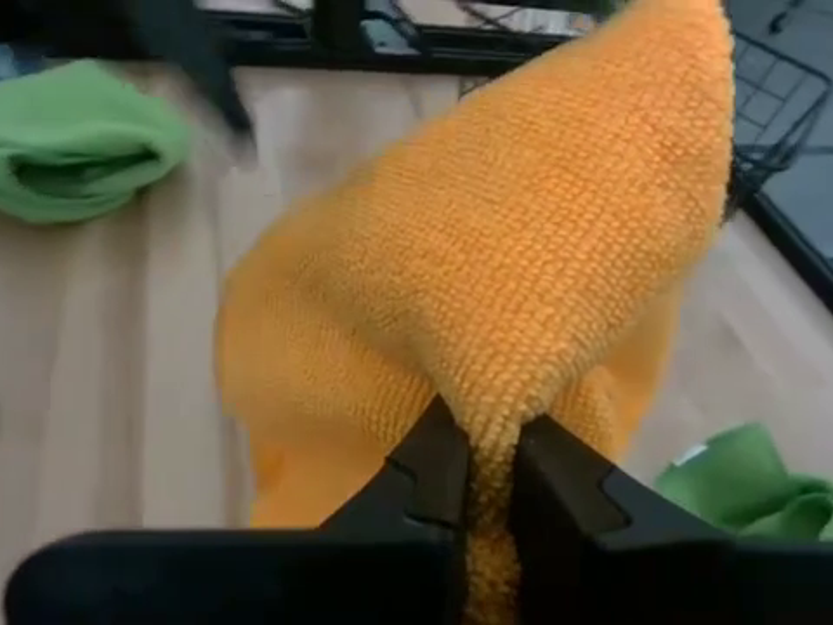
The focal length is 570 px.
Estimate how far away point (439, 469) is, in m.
0.072
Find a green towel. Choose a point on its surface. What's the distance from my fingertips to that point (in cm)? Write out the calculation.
Where the fingertips would meet: at (488, 410), depth ≈ 10.9 cm
Green towel: at (42, 148), depth ≈ 33.3 cm
Ahead = object depth − fingertip depth = 33.3 − 10.9 = 22.4 cm
Right of the fingertips ≈ -24.5 cm
Down from the fingertips ≈ -11.8 cm
Distance = √(ahead² + right² + down²) = √(22.4² + (-24.5)² + (-11.8)²) = 35.2 cm
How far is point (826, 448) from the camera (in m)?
0.385
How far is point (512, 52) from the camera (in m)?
0.620
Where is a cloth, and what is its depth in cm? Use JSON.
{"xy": [467, 278], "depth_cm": 9.8}
